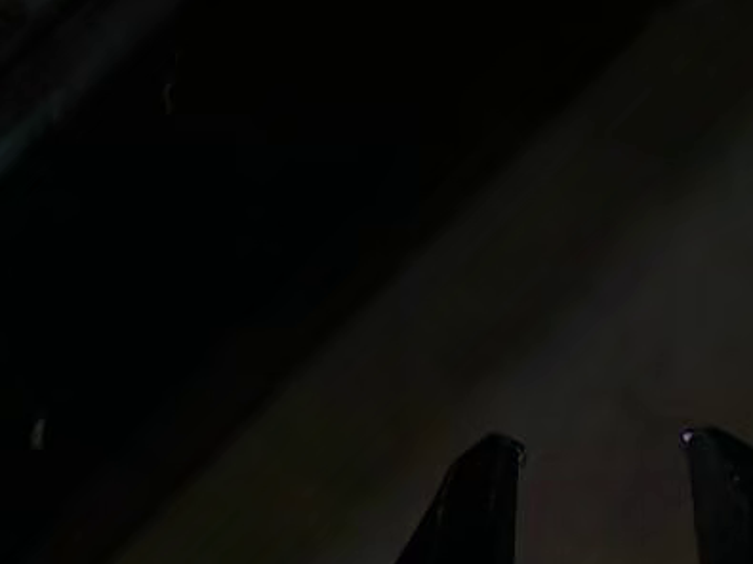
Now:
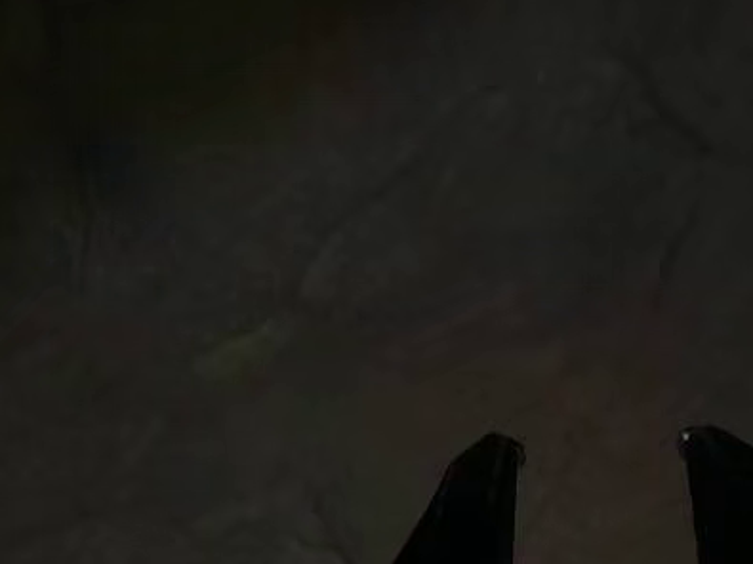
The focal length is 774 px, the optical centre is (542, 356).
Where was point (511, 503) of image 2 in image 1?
on the gripper
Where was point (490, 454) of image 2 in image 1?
on the gripper
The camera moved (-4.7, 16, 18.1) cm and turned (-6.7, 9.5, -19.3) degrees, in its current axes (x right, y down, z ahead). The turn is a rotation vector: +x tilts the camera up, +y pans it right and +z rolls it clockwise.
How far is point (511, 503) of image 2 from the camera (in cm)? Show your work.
Match in image 1: it moves with the camera, so can't triangulate
Depth ≈ 9.3 cm
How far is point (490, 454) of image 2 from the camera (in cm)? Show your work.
Match in image 1: it moves with the camera, so can't triangulate
Depth ≈ 9.8 cm
